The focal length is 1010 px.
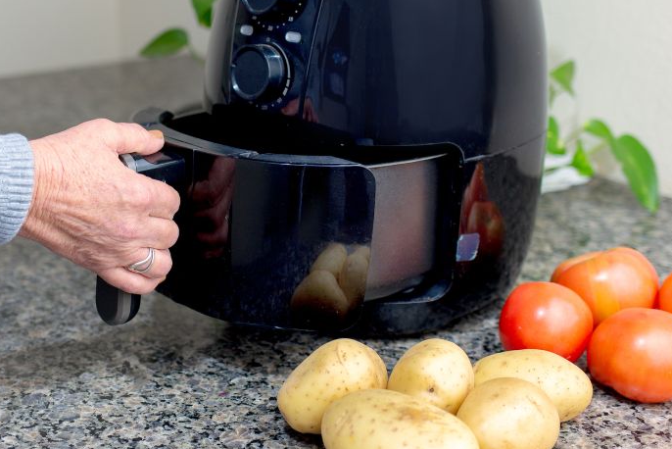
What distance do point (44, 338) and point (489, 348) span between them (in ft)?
1.21

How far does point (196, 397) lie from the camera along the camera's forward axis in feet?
2.47

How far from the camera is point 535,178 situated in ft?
2.85

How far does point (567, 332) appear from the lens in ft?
2.51

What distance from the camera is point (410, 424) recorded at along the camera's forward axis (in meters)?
0.60

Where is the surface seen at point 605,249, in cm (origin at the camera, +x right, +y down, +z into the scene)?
(27, 3, 106)

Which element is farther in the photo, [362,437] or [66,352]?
[66,352]

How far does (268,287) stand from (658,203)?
1.89 ft

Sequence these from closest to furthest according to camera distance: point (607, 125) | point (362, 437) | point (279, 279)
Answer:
point (362, 437) < point (279, 279) < point (607, 125)

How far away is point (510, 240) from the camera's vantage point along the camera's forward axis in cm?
85

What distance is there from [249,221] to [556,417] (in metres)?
0.25

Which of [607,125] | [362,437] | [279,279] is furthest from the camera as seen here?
[607,125]

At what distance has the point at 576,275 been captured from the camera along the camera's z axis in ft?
2.70

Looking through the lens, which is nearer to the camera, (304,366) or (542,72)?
(304,366)

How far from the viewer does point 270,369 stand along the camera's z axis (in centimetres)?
80

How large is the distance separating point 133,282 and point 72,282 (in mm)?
285

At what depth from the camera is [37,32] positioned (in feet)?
6.52

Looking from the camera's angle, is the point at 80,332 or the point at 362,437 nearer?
the point at 362,437

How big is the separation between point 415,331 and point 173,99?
2.79ft

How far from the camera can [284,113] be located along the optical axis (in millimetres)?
752

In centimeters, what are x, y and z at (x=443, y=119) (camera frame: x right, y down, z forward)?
(8, -8, 76)

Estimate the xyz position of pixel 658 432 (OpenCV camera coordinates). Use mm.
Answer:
(222, 143, 721)

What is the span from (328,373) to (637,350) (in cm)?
22
